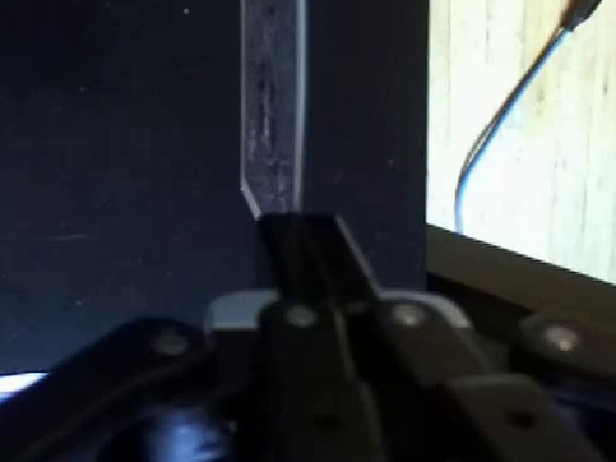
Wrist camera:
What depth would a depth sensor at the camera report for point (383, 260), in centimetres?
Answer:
33.1
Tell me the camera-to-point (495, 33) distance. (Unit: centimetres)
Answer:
129.8
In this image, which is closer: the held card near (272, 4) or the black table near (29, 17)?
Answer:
held card
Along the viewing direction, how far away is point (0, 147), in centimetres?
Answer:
25.1
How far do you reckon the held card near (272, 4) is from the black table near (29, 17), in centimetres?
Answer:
9.8
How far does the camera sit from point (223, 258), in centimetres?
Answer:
30.1
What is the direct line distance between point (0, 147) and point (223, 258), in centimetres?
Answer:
8.3
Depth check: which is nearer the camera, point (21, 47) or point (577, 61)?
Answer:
point (21, 47)
